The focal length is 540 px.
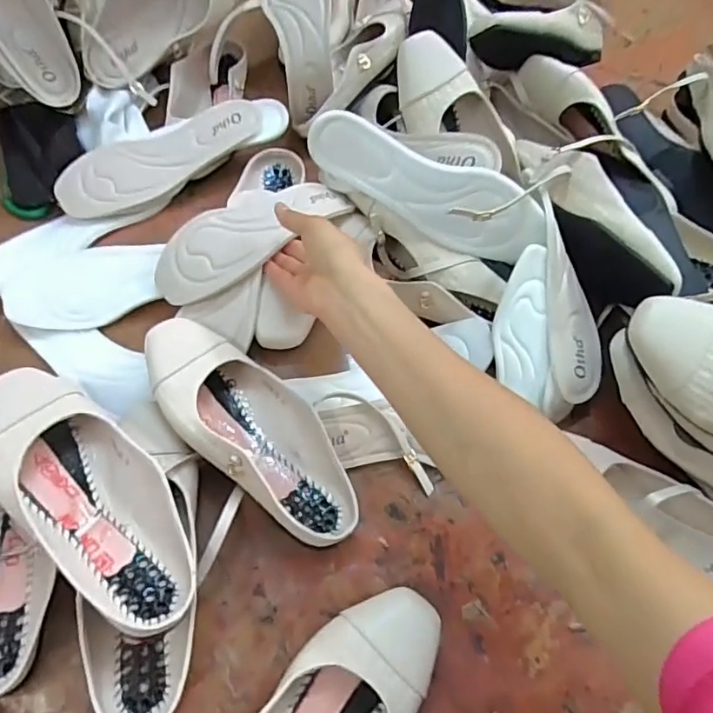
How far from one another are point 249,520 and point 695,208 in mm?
575

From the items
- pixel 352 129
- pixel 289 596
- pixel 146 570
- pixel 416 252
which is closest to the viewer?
pixel 146 570

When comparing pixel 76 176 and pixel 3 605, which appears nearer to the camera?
pixel 3 605

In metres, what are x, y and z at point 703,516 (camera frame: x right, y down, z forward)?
(0.276, 0.128, 0.428)

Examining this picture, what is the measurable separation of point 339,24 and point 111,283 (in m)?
0.45

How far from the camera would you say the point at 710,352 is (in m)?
0.39

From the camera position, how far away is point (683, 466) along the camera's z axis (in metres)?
0.43

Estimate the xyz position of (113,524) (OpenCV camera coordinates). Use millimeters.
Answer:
(-178, 123, 394)

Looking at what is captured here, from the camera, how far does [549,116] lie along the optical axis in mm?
584

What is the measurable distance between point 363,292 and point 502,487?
0.526 feet

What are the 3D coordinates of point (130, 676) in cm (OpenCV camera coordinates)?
(-16.0, 22.7, 38.1)

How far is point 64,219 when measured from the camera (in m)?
0.56

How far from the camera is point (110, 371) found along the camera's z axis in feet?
1.63

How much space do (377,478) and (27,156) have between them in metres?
0.69

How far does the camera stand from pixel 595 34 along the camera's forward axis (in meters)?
0.62

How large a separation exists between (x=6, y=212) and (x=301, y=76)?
0.35 m

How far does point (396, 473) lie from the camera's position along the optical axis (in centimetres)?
46.8

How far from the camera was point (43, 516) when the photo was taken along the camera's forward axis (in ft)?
1.27

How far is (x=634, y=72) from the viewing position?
761 mm

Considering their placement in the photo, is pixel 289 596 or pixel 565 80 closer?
pixel 289 596

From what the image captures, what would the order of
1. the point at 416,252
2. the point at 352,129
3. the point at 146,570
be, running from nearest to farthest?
the point at 146,570 < the point at 352,129 < the point at 416,252

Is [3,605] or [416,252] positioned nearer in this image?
[3,605]

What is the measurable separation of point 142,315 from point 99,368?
6.6cm
